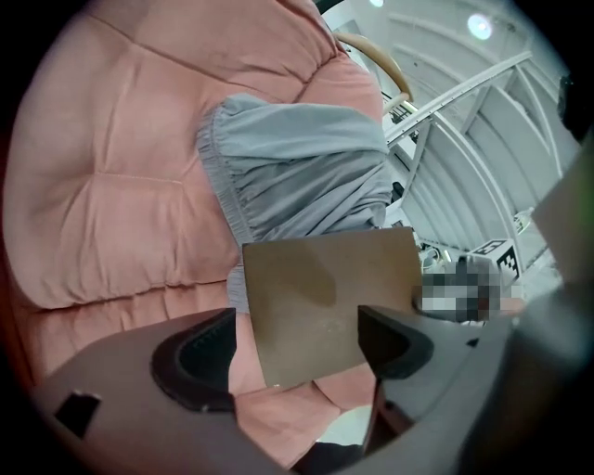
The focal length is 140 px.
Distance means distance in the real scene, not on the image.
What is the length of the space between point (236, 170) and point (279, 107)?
86 mm

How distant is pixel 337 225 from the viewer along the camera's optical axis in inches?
7.08

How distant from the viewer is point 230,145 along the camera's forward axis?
125mm

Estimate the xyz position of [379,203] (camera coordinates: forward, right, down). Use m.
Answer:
(0.186, 0.118, -0.049)

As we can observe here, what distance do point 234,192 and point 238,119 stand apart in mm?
84

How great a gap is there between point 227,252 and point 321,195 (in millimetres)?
146

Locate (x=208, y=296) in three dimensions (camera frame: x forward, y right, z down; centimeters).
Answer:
(18.4, -13.7, 9.1)

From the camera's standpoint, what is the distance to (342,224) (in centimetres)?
17.9

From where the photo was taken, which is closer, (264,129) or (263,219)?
(264,129)

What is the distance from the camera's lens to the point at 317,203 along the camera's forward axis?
17.1 centimetres

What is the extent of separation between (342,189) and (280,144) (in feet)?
0.305

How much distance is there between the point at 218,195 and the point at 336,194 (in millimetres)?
146

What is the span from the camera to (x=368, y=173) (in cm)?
17.7

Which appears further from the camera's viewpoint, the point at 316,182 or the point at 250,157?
the point at 316,182

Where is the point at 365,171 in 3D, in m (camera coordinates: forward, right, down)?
(0.176, 0.094, -0.093)

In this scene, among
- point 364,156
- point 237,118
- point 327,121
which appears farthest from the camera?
point 364,156

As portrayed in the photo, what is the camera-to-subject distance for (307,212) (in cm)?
17.1

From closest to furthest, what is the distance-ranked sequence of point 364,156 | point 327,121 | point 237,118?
point 237,118 → point 327,121 → point 364,156

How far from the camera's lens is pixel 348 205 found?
174 millimetres

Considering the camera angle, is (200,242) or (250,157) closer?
(250,157)

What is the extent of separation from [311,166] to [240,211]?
0.105m

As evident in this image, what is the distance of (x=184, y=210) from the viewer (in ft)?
0.471

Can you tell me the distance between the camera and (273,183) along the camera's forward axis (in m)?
0.159
